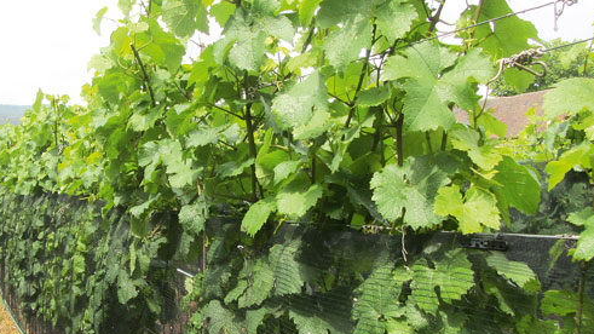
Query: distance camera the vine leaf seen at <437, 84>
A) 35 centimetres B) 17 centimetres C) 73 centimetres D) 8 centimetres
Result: C
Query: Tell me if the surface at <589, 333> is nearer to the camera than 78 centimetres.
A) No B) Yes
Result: B
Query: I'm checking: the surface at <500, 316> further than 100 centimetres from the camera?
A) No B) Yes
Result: A
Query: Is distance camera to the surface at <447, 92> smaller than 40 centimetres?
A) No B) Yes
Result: A
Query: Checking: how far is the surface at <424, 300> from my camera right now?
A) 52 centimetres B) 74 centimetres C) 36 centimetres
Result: B
